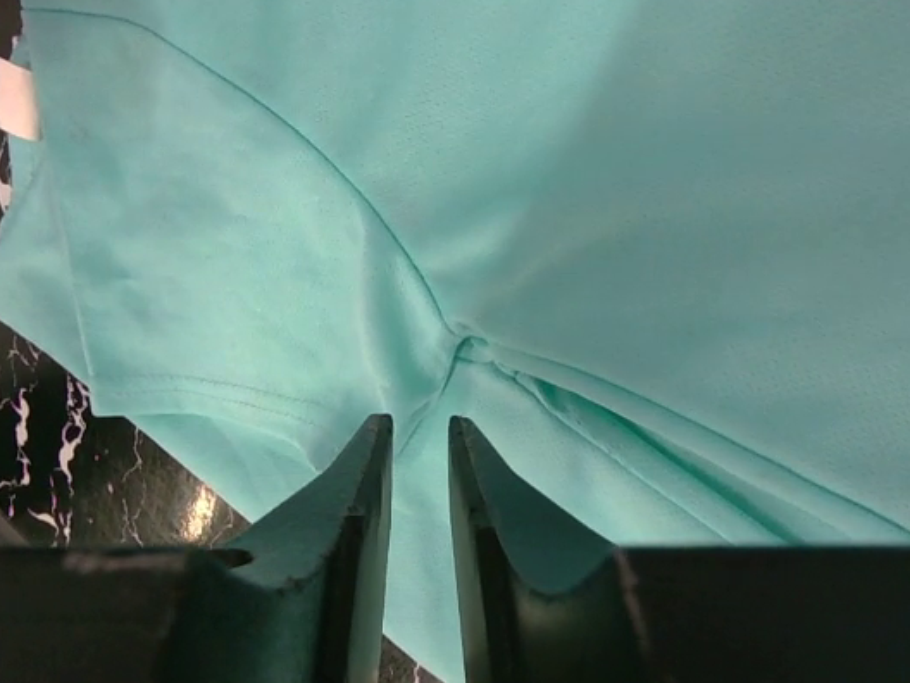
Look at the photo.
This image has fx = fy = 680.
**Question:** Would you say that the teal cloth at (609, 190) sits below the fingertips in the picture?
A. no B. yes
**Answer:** A

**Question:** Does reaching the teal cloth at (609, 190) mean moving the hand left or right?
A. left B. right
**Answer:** B

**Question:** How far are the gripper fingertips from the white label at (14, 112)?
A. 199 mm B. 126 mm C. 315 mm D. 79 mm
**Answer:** A

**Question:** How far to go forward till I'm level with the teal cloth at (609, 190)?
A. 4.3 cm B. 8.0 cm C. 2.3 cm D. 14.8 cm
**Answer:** A

